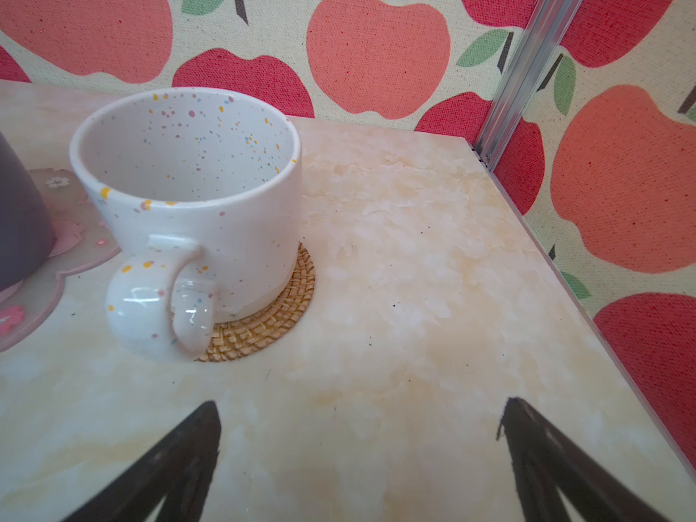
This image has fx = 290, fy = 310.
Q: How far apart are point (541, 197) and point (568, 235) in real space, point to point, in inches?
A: They're about 2.6 in apart.
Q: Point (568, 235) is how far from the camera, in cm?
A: That's 34.2 cm.
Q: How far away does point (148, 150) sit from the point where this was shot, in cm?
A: 15.6 cm or so.
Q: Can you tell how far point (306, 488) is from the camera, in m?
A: I'd estimate 0.141 m.
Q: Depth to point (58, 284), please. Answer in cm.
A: Close to 18.4 cm.
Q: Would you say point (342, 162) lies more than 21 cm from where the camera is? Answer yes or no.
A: yes
